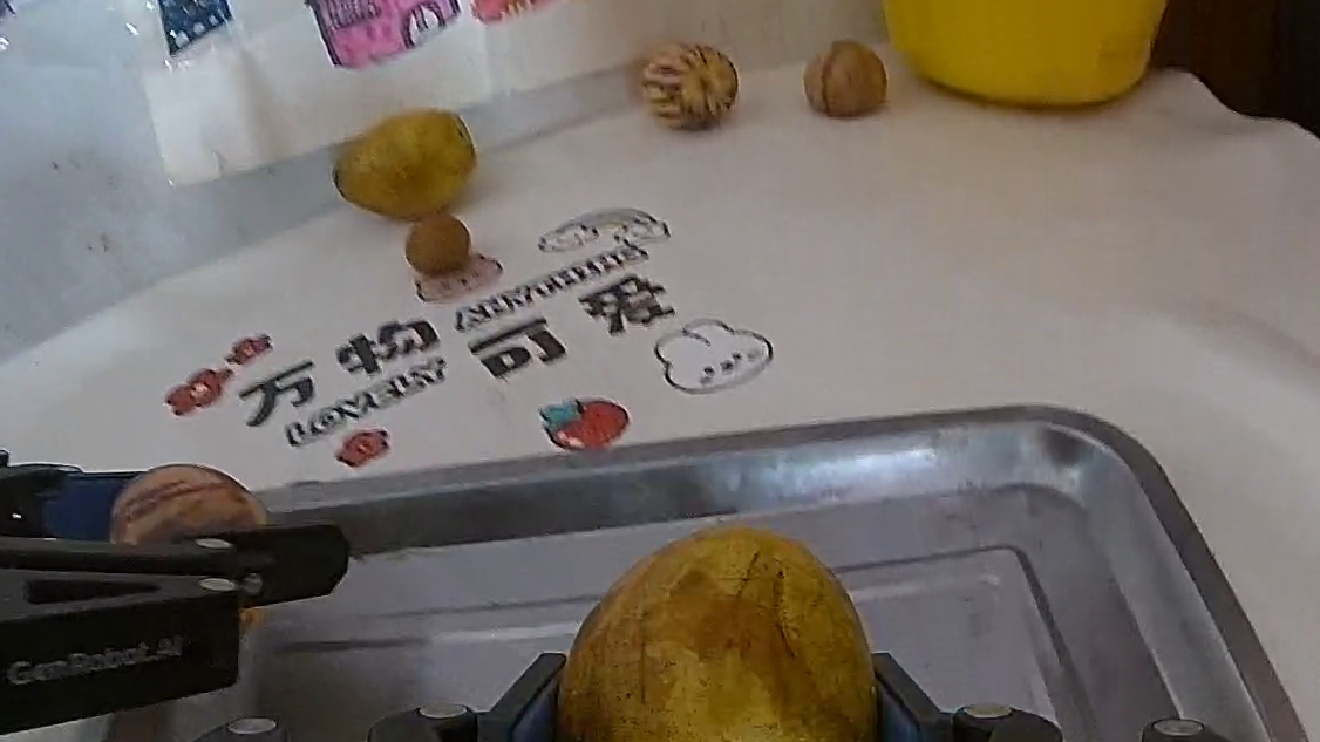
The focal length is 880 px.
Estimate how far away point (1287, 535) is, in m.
0.22
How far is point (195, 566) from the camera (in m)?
0.15
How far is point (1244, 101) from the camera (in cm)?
62.4
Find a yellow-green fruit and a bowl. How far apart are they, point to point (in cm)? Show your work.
Yellow-green fruit: at (715, 700), depth ≈ 10.8 cm
Bowl: at (982, 22), depth ≈ 42.0 cm
Gap across the image ≈ 30.7 cm
Depth gap = 42.0 − 10.8 = 31.2 cm
Total distance = √(gap across the image² + depth gap²) = √(30.7² + 31.2²) = 43.8 cm
